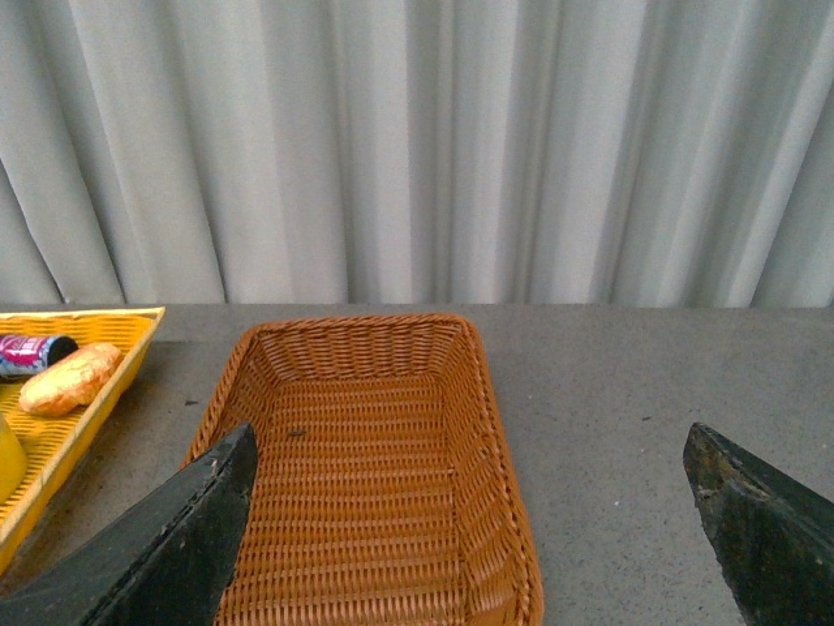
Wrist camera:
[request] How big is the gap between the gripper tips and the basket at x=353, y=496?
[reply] 348 mm
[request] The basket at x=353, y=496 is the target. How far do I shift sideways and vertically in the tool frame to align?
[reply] left: 61 mm, down: 266 mm
